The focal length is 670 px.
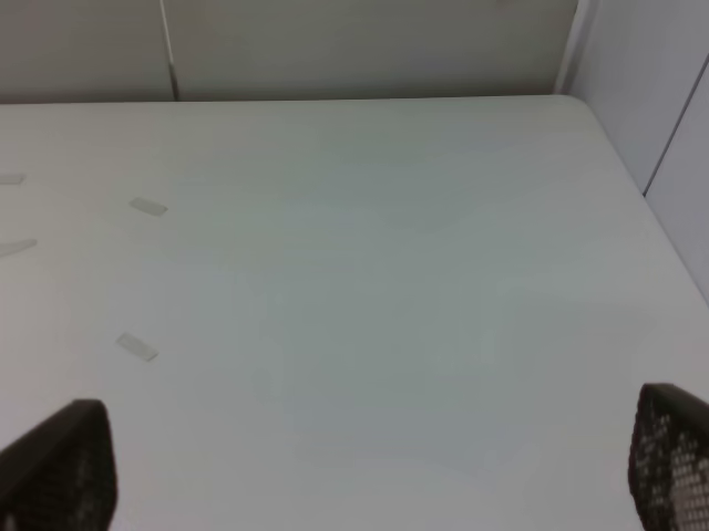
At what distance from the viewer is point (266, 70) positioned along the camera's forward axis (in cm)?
68.8

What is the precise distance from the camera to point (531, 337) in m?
0.48

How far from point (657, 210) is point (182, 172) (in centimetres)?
40.6

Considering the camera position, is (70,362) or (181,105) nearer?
(70,362)

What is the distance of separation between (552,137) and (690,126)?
149mm

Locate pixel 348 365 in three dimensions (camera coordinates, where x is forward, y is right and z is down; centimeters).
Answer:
(45.4, -0.6, 6.6)

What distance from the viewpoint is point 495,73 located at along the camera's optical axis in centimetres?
71.0

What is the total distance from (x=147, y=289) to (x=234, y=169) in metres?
0.15

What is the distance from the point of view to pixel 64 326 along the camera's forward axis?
46.4 centimetres

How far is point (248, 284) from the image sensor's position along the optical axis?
501 mm

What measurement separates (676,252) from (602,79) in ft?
0.68

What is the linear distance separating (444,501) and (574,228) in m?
0.27

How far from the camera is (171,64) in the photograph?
0.68 metres

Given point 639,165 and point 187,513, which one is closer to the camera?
point 187,513

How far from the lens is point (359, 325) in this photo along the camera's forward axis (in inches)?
18.87

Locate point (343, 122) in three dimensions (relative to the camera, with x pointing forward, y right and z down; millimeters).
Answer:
(655, -13, -141)

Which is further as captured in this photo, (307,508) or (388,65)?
(388,65)

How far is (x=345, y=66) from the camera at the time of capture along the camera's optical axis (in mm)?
692

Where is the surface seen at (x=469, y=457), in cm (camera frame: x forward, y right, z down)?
(41.1, 6.8, 11.5)

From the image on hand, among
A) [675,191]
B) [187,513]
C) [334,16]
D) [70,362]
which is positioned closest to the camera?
[187,513]

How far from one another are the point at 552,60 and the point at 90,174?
0.47m

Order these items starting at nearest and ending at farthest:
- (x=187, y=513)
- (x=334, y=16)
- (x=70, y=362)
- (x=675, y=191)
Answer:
(x=187, y=513) → (x=70, y=362) → (x=675, y=191) → (x=334, y=16)

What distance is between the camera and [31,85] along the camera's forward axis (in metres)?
0.68
